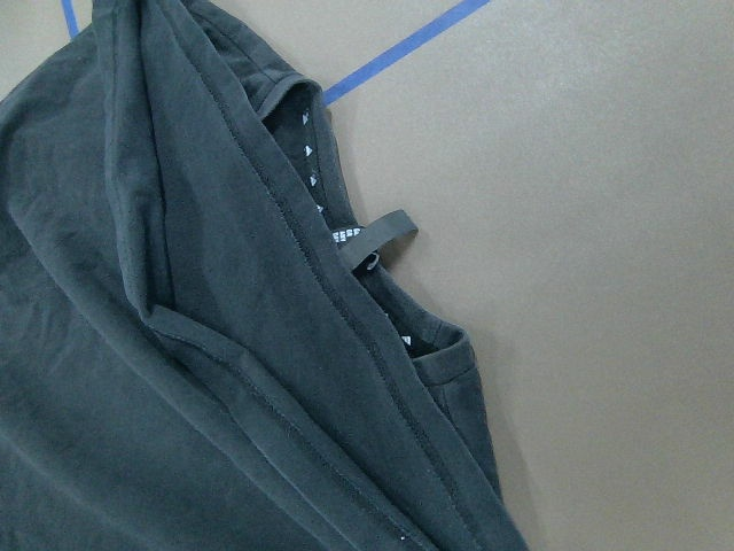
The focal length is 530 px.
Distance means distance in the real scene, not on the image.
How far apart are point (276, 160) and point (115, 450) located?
215mm

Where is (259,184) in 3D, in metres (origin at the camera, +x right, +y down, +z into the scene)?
(-0.067, -0.055, 0.329)

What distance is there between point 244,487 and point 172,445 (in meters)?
0.057

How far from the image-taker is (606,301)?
0.256 metres

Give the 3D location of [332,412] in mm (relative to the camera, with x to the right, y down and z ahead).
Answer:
(-20, 77, 293)

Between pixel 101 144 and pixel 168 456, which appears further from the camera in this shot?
pixel 101 144

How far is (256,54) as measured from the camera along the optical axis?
354mm

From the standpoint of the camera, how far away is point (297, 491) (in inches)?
11.34

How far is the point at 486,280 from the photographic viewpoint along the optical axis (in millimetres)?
279

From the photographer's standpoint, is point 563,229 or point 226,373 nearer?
point 563,229

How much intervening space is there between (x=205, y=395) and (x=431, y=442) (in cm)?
13.7

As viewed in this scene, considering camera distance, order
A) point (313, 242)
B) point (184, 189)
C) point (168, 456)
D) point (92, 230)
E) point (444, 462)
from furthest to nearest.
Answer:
1. point (92, 230)
2. point (184, 189)
3. point (168, 456)
4. point (313, 242)
5. point (444, 462)

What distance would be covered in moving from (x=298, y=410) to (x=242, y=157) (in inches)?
6.30

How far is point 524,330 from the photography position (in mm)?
268

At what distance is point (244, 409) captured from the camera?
0.309 metres

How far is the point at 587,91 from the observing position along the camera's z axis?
0.273 meters

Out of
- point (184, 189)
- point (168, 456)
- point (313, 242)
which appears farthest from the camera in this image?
point (184, 189)

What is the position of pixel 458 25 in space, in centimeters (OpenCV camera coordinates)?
(5.2, -14.3, 30.6)

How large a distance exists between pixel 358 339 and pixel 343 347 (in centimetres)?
1.0

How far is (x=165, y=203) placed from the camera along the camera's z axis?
1.168 feet

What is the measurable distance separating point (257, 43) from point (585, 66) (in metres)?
0.209

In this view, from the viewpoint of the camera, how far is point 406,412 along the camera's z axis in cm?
27.1

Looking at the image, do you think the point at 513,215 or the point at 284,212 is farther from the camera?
the point at 284,212
